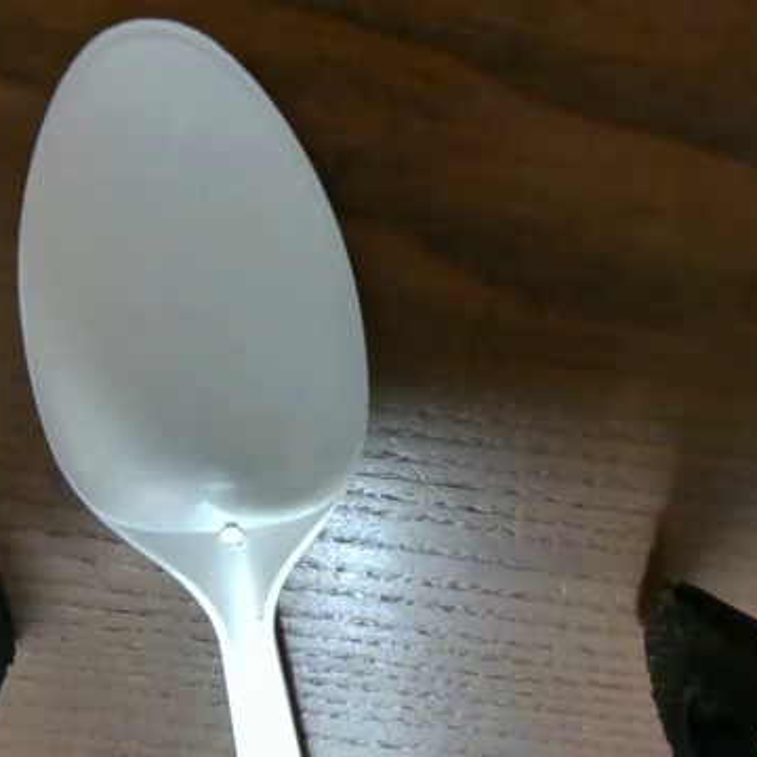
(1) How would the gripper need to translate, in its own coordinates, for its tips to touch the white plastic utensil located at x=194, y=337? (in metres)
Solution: left 0.013, up 0.043 and back 0.000
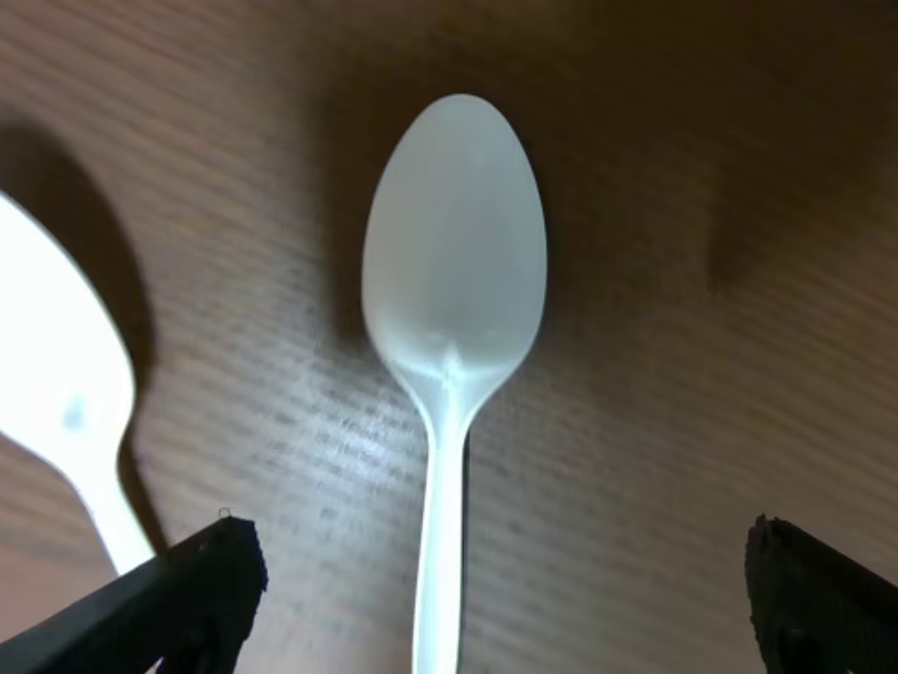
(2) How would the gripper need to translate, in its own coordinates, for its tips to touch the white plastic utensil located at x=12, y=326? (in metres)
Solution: left 0.097, up 0.021 and forward 0.039
